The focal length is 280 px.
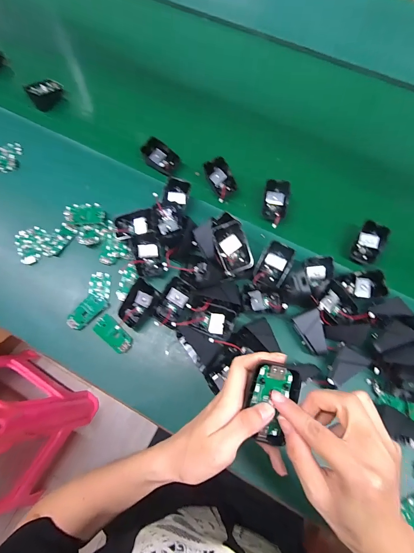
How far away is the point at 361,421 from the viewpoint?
0.205 metres

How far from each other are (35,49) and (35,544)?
7.381ft

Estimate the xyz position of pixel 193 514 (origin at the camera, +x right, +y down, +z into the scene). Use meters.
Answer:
(-0.016, 0.273, 0.319)

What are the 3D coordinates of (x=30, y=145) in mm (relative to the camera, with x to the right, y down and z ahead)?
(-360, -267, 565)

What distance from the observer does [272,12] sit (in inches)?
50.86

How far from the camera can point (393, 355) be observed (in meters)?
0.387

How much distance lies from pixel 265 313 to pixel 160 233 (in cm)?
20.6

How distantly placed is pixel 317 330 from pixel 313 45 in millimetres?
1474

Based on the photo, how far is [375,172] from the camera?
71.9 centimetres

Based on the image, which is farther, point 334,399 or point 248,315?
point 248,315

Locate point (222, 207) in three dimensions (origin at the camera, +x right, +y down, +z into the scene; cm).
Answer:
(2.9, -12.6, 51.2)

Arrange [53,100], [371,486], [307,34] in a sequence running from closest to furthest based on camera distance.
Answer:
[371,486], [53,100], [307,34]

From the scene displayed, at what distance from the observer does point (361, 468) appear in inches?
7.44

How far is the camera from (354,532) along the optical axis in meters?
0.196

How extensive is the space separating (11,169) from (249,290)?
506mm

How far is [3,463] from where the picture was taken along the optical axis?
1.111 meters

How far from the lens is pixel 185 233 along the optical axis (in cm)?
43.6

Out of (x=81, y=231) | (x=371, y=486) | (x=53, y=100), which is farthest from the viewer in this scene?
(x=53, y=100)

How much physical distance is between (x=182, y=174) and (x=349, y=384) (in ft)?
1.510

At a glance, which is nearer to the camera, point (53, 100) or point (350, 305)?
point (350, 305)

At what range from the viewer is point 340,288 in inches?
15.96

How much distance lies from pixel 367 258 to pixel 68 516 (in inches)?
20.74

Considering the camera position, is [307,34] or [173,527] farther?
[307,34]
